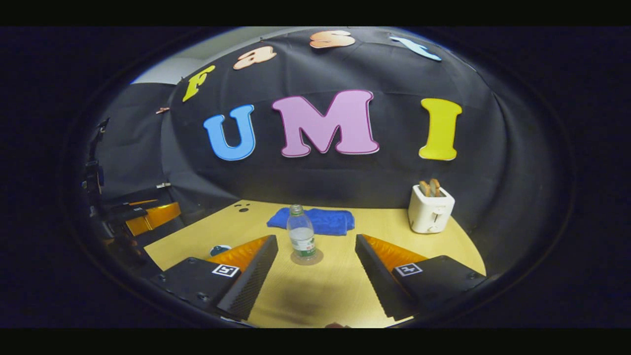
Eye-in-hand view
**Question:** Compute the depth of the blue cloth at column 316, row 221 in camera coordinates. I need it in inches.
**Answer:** 24 inches

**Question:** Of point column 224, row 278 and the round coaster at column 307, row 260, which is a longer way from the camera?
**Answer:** the round coaster at column 307, row 260

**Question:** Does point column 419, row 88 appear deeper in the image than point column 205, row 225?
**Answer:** nope

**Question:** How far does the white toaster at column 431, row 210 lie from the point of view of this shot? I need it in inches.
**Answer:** 15 inches

